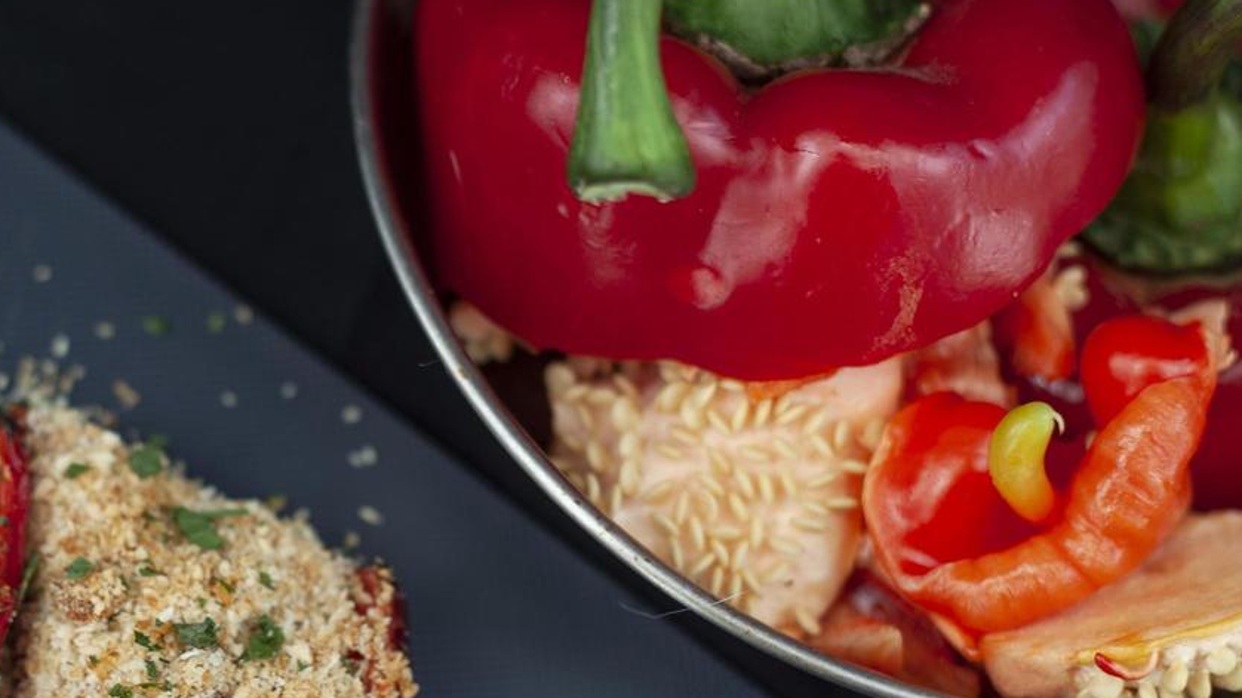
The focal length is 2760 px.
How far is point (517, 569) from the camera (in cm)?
39.9
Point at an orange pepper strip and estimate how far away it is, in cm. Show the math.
Location: (1076, 532)
Edge pixels: (898, 590), (1202, 433)
Size in pixels = √((1202 − 898)² + (590 − 433)²) = 342 px
True size ≈ 4.4 cm
Distance from the camera = focal length × true size ÷ size in pixels = 2760 × 4.4 ÷ 342 = 35.5 cm
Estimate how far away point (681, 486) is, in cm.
37.6
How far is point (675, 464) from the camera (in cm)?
37.6
